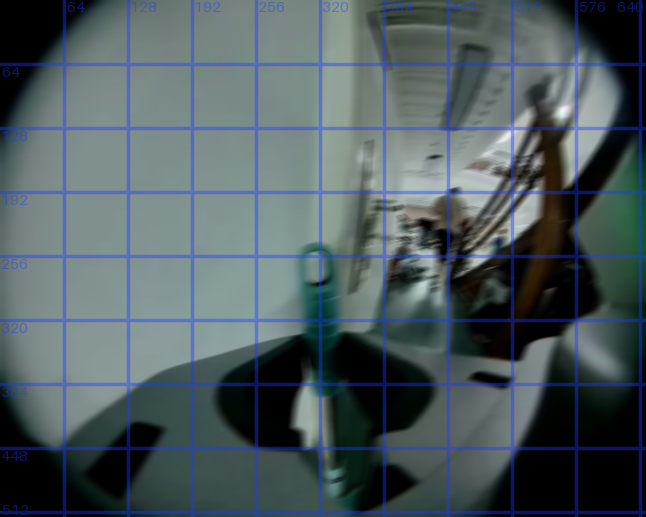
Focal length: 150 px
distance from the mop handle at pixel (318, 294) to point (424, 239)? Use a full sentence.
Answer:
The actual distance between the mop handle at pixel (318, 294) and point (424, 239) is close to 254 inches.
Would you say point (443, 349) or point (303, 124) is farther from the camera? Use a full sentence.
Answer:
Checking point (443, 349) against point (303, 124), the farther from the camera turns out to be point (443, 349).
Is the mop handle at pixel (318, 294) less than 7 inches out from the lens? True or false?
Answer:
true
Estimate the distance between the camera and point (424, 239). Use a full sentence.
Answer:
The distance between the camera and point (424, 239) comes out to 205 inches.
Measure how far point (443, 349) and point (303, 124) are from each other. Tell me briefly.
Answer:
Going straight from point (443, 349) to point (303, 124) covers 72 inches.
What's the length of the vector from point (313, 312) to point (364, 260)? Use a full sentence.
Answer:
The real-world distance between point (313, 312) and point (364, 260) is approximately 11 inches.
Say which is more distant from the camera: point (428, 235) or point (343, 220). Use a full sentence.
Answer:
Depth comparison of point (428, 235) and point (343, 220): the farther is point (428, 235).
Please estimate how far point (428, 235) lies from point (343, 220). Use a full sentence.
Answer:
The vector from point (428, 235) to point (343, 220) has a length of 255 inches.
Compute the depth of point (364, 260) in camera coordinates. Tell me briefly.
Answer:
Point (364, 260) lies at roughly 14 inches from the camera.
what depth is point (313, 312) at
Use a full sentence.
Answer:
Seen from the camera, point (313, 312) lies at a depth of 4 inches.
